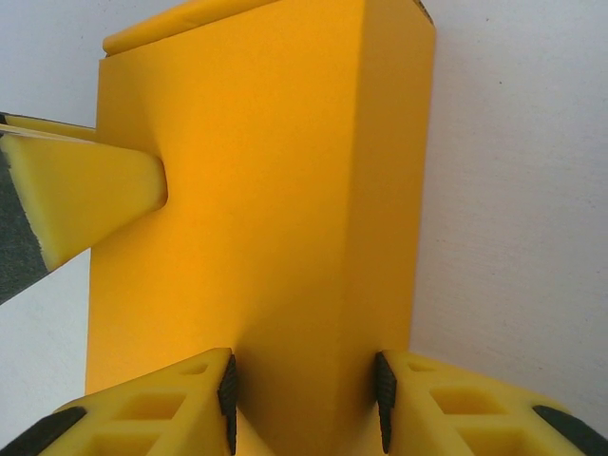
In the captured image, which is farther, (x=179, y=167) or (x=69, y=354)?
(x=69, y=354)

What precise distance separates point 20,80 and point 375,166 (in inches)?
11.80

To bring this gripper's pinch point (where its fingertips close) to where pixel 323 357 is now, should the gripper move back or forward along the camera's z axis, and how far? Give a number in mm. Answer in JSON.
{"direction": "back", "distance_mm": 19}

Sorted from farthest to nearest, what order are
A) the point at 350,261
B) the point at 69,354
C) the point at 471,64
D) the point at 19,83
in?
the point at 19,83, the point at 69,354, the point at 471,64, the point at 350,261

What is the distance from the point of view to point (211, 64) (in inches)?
3.69

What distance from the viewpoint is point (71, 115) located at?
22.1 cm

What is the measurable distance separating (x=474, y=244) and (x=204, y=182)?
0.234 ft

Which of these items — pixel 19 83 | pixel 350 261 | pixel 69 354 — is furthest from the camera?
pixel 19 83

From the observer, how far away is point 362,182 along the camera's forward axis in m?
0.075

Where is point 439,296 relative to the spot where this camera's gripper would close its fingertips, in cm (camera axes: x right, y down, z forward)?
(3.5, -1.7, 0.7)

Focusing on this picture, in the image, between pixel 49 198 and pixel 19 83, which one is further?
pixel 19 83

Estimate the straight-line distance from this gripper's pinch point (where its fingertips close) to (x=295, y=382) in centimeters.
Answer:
1.6

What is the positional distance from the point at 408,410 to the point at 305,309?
0.027 m

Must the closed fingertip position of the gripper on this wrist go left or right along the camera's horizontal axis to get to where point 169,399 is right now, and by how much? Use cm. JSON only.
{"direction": "left", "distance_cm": 2.7}

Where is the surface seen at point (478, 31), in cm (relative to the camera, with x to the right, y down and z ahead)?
(4.5, -5.1, 9.5)

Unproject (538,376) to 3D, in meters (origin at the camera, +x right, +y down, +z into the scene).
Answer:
(0.056, 0.036, 0.088)

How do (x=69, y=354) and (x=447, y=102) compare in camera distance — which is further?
(x=69, y=354)

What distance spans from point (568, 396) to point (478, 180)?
0.054m

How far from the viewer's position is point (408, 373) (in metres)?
0.075

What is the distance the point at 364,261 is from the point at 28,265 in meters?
0.079

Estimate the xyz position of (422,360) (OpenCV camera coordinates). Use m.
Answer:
(0.026, 0.029, 0.082)

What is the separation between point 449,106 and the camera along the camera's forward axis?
0.099 m

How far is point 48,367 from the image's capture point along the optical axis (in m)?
0.231

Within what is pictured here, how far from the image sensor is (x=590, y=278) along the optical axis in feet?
0.270

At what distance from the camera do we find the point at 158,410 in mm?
72

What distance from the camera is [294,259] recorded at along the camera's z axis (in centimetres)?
7.9
